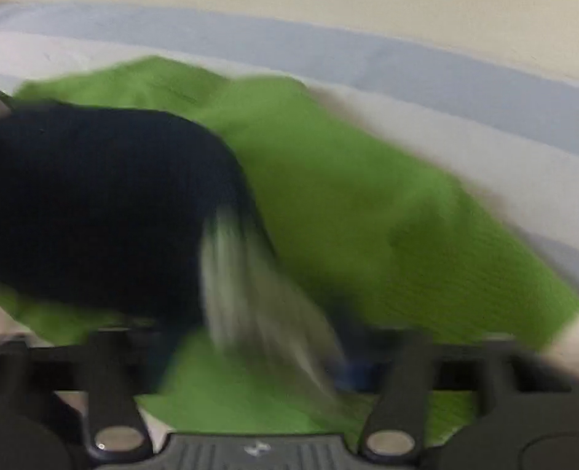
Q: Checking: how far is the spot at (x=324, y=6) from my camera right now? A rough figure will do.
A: ~23cm
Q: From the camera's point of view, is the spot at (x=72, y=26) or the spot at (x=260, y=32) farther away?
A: the spot at (x=72, y=26)
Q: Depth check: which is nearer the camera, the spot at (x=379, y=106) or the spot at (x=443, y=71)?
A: the spot at (x=443, y=71)
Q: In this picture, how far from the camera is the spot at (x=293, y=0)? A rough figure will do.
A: ~23cm
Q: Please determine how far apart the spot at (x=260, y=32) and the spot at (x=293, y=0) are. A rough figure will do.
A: ~4cm
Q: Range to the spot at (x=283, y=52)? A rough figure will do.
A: ~27cm
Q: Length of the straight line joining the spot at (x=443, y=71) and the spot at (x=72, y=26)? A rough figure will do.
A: ~31cm
